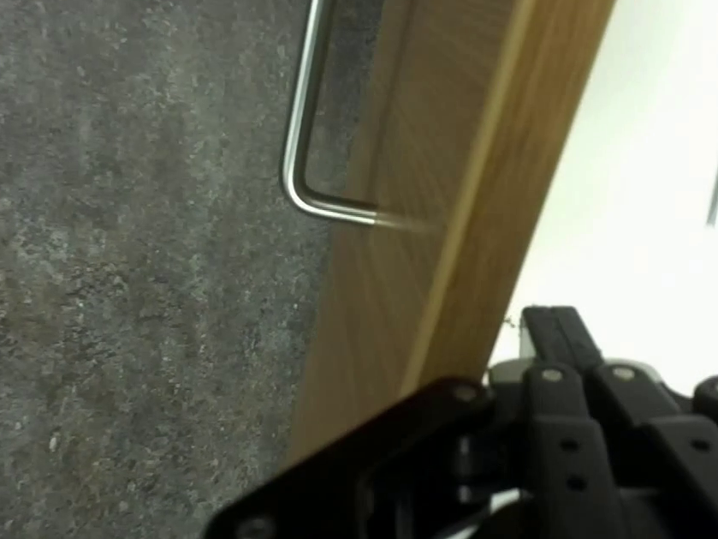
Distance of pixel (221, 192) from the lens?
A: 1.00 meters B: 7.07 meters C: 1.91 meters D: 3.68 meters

A: 1.00 meters

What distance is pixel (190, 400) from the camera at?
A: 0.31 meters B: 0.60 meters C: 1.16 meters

C: 1.16 meters

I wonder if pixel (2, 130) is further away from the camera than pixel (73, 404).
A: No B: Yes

A: No

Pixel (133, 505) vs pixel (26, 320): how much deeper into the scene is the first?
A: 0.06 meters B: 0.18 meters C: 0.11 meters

B: 0.18 meters

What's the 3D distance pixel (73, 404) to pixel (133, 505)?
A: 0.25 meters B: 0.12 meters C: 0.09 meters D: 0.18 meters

A: 0.25 meters

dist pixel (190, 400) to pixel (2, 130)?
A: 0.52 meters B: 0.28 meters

A: 0.52 meters

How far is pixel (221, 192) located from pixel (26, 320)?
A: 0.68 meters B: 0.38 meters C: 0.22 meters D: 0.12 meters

B: 0.38 meters

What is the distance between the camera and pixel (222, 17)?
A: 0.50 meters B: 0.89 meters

B: 0.89 meters

